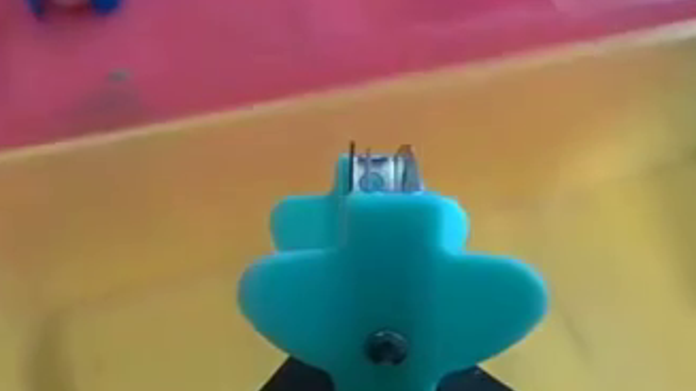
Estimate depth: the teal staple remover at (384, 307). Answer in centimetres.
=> 7.9 centimetres.
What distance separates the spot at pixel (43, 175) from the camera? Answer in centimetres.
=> 12.9 centimetres.
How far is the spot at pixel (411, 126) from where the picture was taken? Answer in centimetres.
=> 16.2 centimetres.
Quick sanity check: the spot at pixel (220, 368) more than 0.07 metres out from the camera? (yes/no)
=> Yes.
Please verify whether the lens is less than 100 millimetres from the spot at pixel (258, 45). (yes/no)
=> No.
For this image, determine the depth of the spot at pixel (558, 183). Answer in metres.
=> 0.222 metres.
